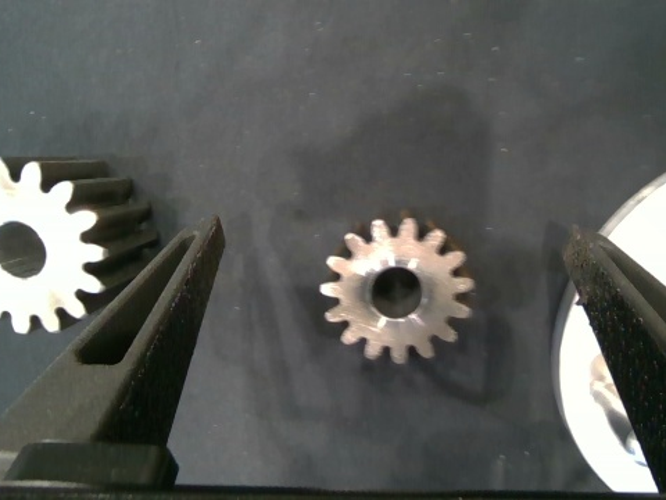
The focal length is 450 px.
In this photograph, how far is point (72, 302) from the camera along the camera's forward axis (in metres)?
0.132

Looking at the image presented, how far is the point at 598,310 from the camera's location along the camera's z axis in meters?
0.103

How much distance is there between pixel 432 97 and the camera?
0.138 m

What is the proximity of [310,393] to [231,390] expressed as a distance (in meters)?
0.029

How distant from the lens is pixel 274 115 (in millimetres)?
145

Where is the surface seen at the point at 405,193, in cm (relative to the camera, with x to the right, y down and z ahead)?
(2.4, -1.8, 14.5)

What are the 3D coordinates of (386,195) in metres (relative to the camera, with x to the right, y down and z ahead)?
(0.018, -0.018, 0.146)

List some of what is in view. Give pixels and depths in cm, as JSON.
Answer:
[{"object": "larger gear", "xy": [15, 243], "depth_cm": 13.6}, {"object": "smaller gear", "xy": [397, 290], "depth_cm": 13.4}]

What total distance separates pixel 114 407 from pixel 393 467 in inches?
4.88

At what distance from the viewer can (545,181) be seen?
0.139 metres

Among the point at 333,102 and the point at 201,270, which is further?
the point at 333,102

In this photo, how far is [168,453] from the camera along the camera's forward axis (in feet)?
0.211

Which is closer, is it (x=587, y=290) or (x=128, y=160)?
(x=587, y=290)

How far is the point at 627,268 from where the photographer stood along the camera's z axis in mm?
100

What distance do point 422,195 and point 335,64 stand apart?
49mm

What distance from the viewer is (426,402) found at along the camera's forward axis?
15.9cm

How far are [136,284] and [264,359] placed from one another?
0.247ft

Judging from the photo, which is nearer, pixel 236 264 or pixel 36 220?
pixel 36 220
